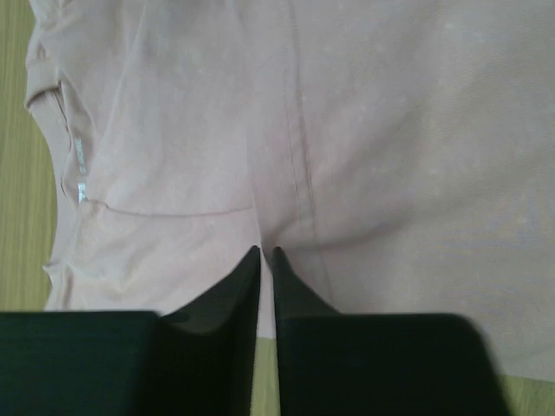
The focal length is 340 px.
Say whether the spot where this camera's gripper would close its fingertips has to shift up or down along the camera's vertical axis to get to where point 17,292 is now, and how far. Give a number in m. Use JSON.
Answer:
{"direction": "down", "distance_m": 0.056}

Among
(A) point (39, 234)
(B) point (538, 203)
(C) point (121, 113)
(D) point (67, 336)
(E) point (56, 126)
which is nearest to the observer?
(D) point (67, 336)

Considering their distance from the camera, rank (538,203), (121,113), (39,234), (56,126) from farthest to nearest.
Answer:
(39,234) > (56,126) > (121,113) > (538,203)

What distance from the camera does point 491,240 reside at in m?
0.145

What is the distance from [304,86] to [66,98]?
19.1 cm

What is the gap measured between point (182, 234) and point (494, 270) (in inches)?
6.83

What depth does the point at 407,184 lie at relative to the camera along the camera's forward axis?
0.509 feet

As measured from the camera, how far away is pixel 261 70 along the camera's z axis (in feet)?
0.625

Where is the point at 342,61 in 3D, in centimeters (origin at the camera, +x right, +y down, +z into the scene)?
(3.1, -7.5, 16.8)

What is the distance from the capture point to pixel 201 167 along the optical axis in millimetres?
210

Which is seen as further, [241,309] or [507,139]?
[507,139]

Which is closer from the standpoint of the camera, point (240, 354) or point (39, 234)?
point (240, 354)

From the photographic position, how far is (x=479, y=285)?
147 mm

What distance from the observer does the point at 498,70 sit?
0.142 m

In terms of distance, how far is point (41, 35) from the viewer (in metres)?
0.254

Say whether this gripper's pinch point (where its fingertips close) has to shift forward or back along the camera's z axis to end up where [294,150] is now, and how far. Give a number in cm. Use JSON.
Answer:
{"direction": "forward", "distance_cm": 3.0}

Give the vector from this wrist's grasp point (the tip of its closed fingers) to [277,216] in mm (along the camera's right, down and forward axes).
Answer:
(5, -17, 34)

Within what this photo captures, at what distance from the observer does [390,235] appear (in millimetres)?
161

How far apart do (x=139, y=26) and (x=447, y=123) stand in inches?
7.78

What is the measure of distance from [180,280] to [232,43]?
15.0cm

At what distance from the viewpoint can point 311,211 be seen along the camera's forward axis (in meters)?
0.174

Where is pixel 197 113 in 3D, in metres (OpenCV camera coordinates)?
(-0.051, -0.061, 0.209)

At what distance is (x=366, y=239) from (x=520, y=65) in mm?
98

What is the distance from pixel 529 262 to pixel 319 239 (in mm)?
90

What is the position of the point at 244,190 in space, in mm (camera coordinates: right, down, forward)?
(-21, -13, 199)

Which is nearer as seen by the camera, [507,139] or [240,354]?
[240,354]

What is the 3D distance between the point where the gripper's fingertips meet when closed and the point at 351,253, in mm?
46
